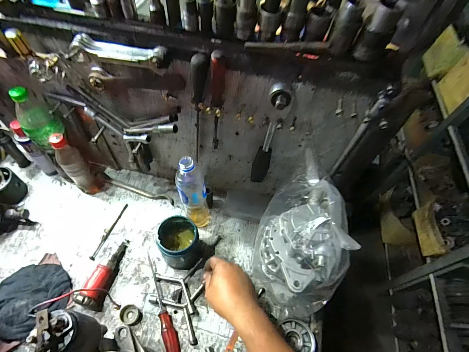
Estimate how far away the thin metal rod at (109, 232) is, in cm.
65.4
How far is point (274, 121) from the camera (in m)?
0.472
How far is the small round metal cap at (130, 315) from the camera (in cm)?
53.9
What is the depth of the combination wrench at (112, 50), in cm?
40.7
